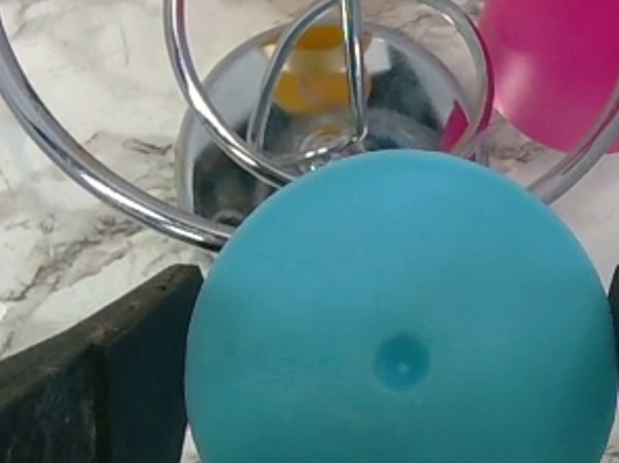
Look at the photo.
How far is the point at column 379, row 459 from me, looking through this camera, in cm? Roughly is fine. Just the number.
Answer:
13
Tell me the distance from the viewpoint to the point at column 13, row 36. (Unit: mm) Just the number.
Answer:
422
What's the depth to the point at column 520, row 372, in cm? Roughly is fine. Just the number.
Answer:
13
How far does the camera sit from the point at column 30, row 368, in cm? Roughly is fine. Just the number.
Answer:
11
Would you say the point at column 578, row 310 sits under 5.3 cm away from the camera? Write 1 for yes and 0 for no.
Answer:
0
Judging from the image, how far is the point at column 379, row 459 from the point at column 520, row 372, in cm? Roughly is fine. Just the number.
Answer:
3
